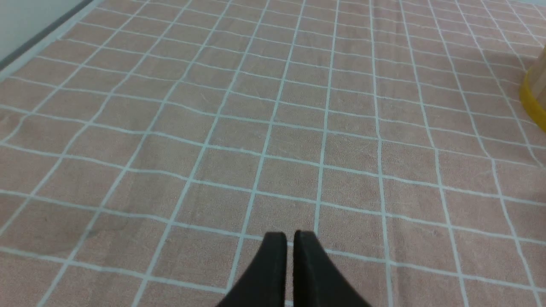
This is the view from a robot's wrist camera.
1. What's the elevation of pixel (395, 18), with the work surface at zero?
Its height is 0 mm.
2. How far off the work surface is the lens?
The camera is at 215 mm.
